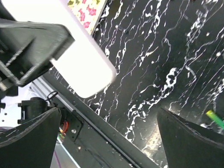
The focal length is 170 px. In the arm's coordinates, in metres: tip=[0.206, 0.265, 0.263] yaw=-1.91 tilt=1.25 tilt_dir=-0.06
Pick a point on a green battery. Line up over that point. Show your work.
Green battery: pixel (217, 120)
Going straight down, the gripper lands at: (188, 126)
Error right in the picture ~ 0.052 m
Error up in the picture ~ 0.009 m
Picture right, in the arm's axes = (cos(yaw), sin(yaw)) = (cos(-1.91), sin(-1.91)) = (-0.333, -0.943)
Picture up, in the arm's axes = (-sin(yaw), cos(yaw)) = (0.943, -0.333)
Move = error right * picture right + error up * picture up = 0.052 * (-0.333, -0.943) + 0.009 * (0.943, -0.333) = (-0.009, -0.052) m
Goal = tip + move = (0.206, 0.265) + (-0.009, -0.052) = (0.197, 0.213) m
Length of the move = sqrt((-0.009)**2 + (-0.052)**2) = 0.053 m
Lined up already (within 0.02 m)? 0.053 >= 0.02, so no
